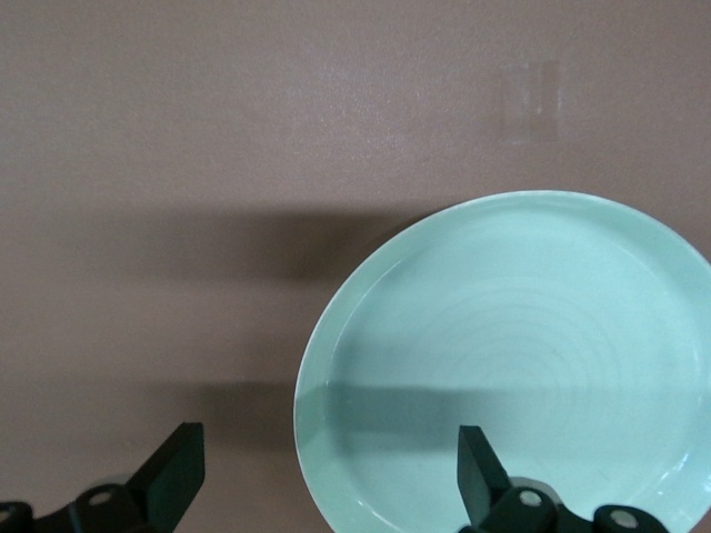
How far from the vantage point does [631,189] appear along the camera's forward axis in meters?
0.173

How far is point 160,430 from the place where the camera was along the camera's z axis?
0.194 metres

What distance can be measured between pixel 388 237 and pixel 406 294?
2.5 centimetres

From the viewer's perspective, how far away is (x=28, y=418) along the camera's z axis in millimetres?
191

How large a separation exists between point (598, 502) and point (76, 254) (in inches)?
10.21

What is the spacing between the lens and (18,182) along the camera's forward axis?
16.9cm

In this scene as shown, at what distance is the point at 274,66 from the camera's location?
0.161 meters

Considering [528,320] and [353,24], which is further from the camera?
[528,320]

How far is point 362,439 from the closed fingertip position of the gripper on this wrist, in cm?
3.4

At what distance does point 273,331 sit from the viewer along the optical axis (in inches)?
7.26

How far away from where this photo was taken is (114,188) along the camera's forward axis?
0.171 metres

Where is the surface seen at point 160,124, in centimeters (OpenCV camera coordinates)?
(-7.7, -5.7, 16.5)

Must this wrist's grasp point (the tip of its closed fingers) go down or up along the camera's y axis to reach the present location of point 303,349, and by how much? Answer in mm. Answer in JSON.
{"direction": "up", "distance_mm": 28}

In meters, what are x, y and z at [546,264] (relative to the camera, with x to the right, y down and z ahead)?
(0.077, -0.003, 0.177)

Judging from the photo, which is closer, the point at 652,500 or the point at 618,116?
the point at 618,116

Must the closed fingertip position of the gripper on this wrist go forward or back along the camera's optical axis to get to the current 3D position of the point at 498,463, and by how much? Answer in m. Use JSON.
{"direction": "back", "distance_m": 0.043}

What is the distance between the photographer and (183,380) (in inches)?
7.42

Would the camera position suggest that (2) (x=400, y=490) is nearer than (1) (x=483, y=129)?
No

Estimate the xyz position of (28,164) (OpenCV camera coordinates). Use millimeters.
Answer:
(-130, -42, 168)

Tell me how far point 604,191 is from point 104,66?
20.1 cm

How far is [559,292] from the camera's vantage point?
18.0cm

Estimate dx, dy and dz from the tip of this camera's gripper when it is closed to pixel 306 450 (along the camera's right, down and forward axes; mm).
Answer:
(-12, 14, 18)

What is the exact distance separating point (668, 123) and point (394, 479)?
7.43 inches

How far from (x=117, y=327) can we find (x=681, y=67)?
0.816ft
